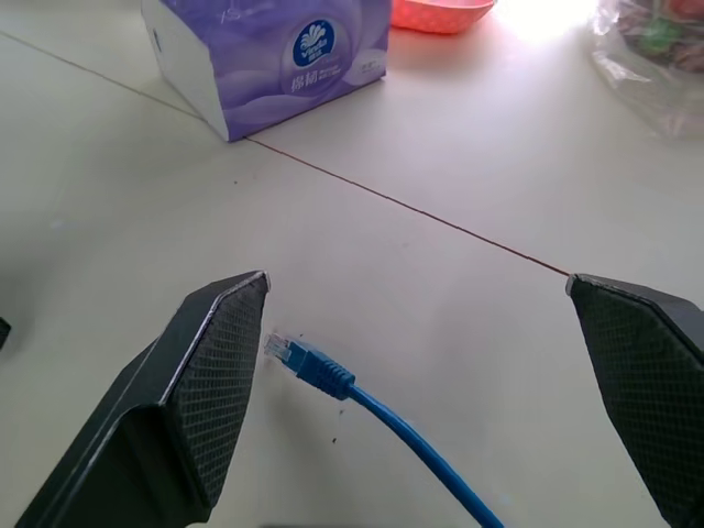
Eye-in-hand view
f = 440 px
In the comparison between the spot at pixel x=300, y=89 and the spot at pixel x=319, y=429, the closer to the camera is the spot at pixel x=319, y=429.
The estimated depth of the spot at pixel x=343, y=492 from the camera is 13 cm.
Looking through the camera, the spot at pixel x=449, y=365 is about 15 cm away.
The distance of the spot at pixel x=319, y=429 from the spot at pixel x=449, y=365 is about 5 cm.
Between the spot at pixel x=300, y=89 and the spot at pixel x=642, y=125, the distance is 21 cm.
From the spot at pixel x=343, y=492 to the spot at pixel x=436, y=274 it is 9 cm.
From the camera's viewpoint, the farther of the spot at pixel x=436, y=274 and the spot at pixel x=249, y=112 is the spot at pixel x=249, y=112.
